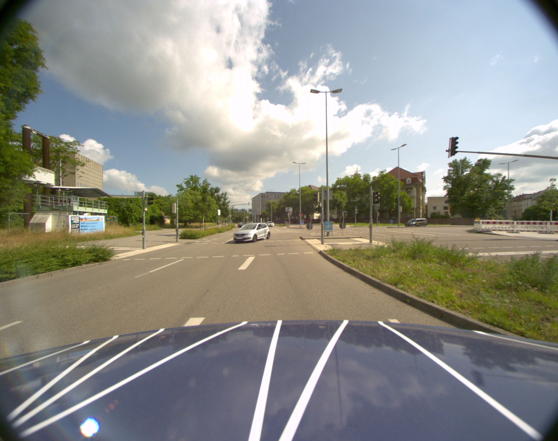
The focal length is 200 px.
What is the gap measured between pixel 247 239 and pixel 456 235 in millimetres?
16745

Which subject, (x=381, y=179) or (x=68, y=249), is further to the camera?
(x=381, y=179)

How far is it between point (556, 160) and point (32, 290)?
84.9 ft

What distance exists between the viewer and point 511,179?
5745cm

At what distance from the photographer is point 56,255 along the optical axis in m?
6.75

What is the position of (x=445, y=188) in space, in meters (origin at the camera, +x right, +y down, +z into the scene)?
(62.16, -12.63, 73.61)

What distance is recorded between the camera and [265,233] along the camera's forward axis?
16042 millimetres

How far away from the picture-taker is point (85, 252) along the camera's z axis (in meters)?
7.77

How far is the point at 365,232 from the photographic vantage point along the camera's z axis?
2151 cm

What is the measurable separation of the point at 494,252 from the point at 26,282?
55.5ft

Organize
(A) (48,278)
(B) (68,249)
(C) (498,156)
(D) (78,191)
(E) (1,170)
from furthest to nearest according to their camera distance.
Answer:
(D) (78,191) > (C) (498,156) > (E) (1,170) > (B) (68,249) > (A) (48,278)

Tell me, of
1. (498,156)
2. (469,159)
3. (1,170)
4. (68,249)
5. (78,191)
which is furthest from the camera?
(469,159)

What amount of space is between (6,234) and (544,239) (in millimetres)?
39057

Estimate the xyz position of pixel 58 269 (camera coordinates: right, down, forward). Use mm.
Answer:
(-7390, 1551, 6545)

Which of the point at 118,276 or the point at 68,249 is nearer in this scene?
the point at 118,276

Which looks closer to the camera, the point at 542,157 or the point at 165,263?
the point at 165,263

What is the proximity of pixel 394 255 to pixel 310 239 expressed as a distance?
289 inches

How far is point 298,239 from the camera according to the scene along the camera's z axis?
1610 centimetres

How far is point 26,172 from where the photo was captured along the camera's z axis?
11.0 meters

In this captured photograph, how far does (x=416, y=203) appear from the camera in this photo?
244 ft

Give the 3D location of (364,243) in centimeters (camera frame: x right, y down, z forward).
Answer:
(533, 133, 1234)

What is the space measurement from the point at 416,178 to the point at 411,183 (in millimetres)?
2617

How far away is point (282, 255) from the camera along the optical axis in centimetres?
977
